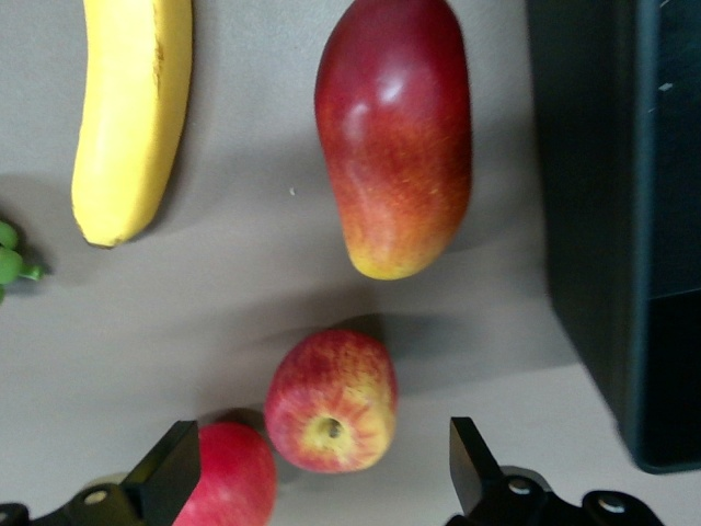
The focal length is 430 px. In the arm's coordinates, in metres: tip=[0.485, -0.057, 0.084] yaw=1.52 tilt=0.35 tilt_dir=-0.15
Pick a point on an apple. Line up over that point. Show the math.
Apple: pixel (331, 402)
Where the gripper would land: (338, 335)
Error right in the image ≈ -0.002 m
Error up in the image ≈ -0.016 m
Image right, in the arm's axes = (cos(yaw), sin(yaw)) = (cos(1.52), sin(1.52)) = (0.051, 0.999)
Image up, in the arm's axes = (-sin(yaw), cos(yaw)) = (-0.999, 0.051)
Move = error right × image right + error up × image up = -0.002 × (0.051, 0.999) + (-0.016) × (-0.999, 0.051) = (0.016, -0.003) m
Goal = tip + move = (0.485, -0.057) + (0.016, -0.003) = (0.501, -0.060) m
Distance to move = √(0.016² + (-0.003)²) = 0.016 m
Lined up already (within 0.02 m)? 0.016 < 0.02, so yes
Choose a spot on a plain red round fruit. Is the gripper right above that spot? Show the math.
Plain red round fruit: pixel (225, 482)
Where the gripper would land: (338, 335)
Error right in the image ≈ -0.065 m
Error up in the image ≈ -0.083 m
Image right, in the arm's axes = (cos(yaw), sin(yaw)) = (cos(1.52), sin(1.52)) = (0.051, 0.999)
Image up, in the arm's axes = (-sin(yaw), cos(yaw)) = (-0.999, 0.051)
Move = error right × image right + error up × image up = -0.065 × (0.051, 0.999) + (-0.083) × (-0.999, 0.051) = (0.080, -0.069) m
Goal = tip + move = (0.485, -0.057) + (0.080, -0.069) = (0.565, -0.126) m
Distance to move = √(0.080² + (-0.069)²) = 0.106 m
Lined up (within 0.02 m)? 0.106 ≥ 0.02, so no
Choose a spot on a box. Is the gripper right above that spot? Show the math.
Box: pixel (624, 219)
Where the gripper would land: (338, 335)
Error right in the image ≈ 0.094 m
Error up in the image ≈ 0.084 m
Image right, in the arm's axes = (cos(yaw), sin(yaw)) = (cos(1.52), sin(1.52)) = (0.051, 0.999)
Image up, in the arm's axes = (-sin(yaw), cos(yaw)) = (-0.999, 0.051)
Move = error right × image right + error up × image up = 0.094 × (0.051, 0.999) + 0.084 × (-0.999, 0.051) = (-0.079, 0.098) m
Goal = tip + move = (0.485, -0.057) + (-0.079, 0.098) = (0.406, 0.041) m
Distance to move = √((-0.079)² + 0.098²) = 0.126 m
Lined up (within 0.02 m)? 0.126 ≥ 0.02, so no
